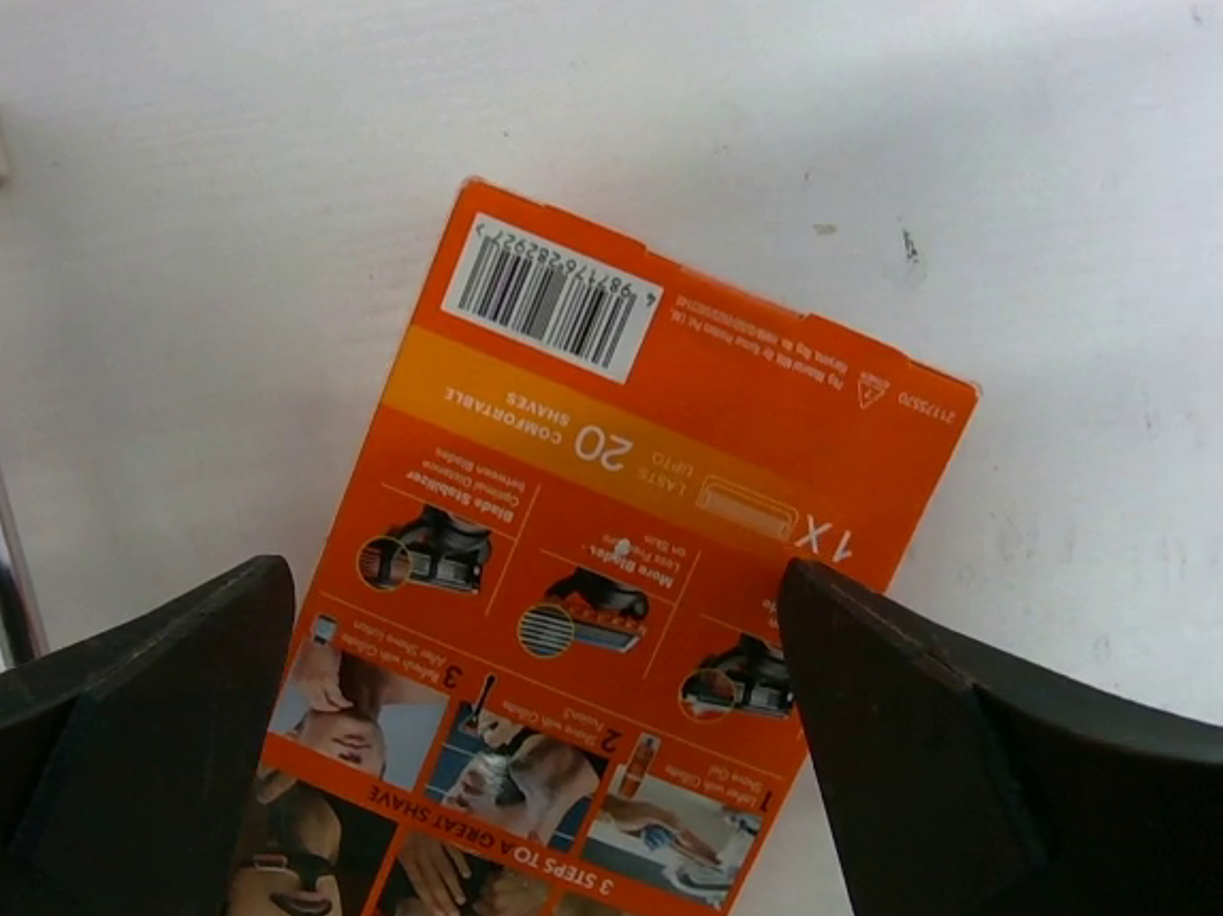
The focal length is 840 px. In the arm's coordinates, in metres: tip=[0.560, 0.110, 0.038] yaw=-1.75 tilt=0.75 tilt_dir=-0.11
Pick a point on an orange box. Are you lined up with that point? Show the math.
Orange box: pixel (536, 748)
Going straight down, the gripper lands at: (520, 558)
Gap right in the picture ≈ 0.003 m
Gap up in the picture ≈ -0.036 m
Picture right, in the arm's axes = (cos(yaw), sin(yaw)) = (cos(-1.75), sin(-1.75)) = (-0.178, -0.984)
Picture up, in the arm's axes = (-sin(yaw), cos(yaw)) = (0.984, -0.178)
Move = gap right · picture right + gap up · picture up = 0.003 · (-0.178, -0.984) + (-0.036) · (0.984, -0.178) = (-0.036, 0.003) m
Target = tip + move = (0.560, 0.110) + (-0.036, 0.003) = (0.524, 0.113) m
Distance to move = √((-0.036)² + 0.003²) = 0.036 m
Lined up (within 0.02 m)? 0.036 ≥ 0.02, so no
